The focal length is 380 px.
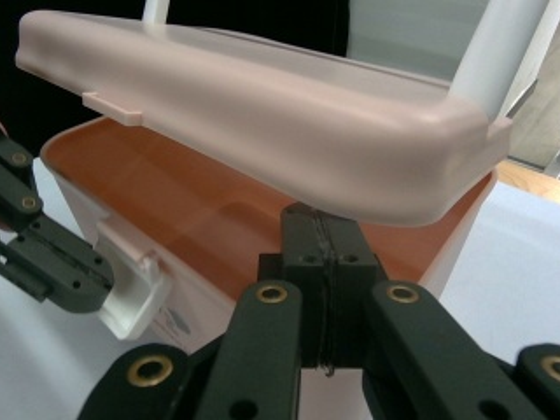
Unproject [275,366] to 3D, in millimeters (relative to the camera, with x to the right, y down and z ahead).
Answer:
(-1, 22, 54)

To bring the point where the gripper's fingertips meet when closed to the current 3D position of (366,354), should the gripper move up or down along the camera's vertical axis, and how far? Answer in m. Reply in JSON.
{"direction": "down", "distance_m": 0.023}

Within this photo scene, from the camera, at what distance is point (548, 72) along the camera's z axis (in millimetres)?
2303

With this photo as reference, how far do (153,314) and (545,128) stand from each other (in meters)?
2.155

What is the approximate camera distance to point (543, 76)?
2.274 metres

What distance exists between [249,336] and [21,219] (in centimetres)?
13.6

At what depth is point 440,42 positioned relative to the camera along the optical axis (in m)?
1.562

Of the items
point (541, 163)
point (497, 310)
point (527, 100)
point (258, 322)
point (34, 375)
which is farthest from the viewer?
point (527, 100)

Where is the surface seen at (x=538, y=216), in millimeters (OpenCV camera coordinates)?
(242, 6, 353)

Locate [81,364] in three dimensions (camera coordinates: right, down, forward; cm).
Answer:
(-13.1, 10.2, 25.0)

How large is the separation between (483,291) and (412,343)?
0.272 meters

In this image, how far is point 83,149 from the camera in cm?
22.8

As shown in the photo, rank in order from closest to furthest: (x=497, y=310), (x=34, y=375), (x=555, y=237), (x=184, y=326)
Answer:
(x=184, y=326), (x=34, y=375), (x=497, y=310), (x=555, y=237)

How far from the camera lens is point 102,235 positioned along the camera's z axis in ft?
0.549

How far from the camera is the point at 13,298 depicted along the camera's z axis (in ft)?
0.954

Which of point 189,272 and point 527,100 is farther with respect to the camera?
point 527,100

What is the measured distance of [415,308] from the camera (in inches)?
2.60

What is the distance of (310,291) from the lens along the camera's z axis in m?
0.079

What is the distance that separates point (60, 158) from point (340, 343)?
0.203 m

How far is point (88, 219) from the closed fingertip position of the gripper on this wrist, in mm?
147

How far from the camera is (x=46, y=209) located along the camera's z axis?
371 millimetres

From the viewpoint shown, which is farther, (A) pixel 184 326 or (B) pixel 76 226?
(B) pixel 76 226

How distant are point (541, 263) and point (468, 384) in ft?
1.060

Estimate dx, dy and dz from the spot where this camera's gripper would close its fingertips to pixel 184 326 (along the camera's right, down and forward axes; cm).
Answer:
(-6.0, 5.5, 9.0)

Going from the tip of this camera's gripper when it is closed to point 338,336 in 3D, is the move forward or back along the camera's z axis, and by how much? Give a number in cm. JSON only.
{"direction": "back", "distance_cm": 3.4}

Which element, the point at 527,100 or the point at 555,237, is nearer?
the point at 555,237

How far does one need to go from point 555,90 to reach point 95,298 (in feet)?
8.684
